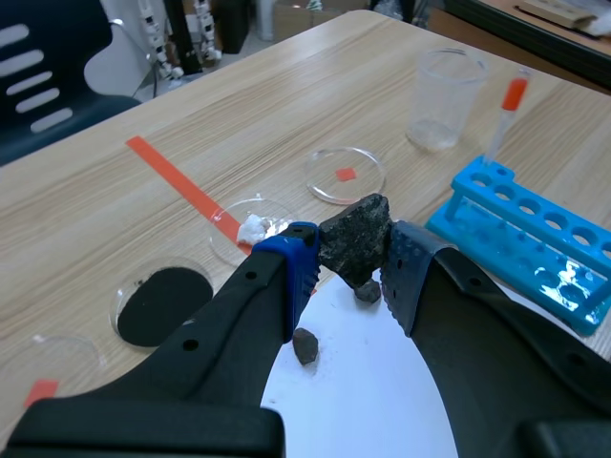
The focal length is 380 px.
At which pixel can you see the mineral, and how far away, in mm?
(355, 239), 129 mm

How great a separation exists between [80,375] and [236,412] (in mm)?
307

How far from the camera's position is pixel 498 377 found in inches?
3.17

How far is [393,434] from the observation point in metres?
0.265

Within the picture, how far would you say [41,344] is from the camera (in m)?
0.306

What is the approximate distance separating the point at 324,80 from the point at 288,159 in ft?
0.618

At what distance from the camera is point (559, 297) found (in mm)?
320

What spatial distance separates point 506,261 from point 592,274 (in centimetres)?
7.2

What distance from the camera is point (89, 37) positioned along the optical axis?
2.993ft

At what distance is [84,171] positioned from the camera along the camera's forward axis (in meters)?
0.438

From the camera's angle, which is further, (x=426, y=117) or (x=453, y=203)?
(x=426, y=117)

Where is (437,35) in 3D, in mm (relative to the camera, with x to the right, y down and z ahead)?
(228, -355, 659)

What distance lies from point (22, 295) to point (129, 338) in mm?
119

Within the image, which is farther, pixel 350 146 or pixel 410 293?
pixel 350 146

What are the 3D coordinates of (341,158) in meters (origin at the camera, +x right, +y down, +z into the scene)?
(0.039, -0.093, 0.453)

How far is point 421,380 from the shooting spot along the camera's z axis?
289 mm

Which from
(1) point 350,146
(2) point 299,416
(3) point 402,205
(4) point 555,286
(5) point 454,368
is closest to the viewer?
(5) point 454,368

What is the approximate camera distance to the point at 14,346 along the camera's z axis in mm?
305
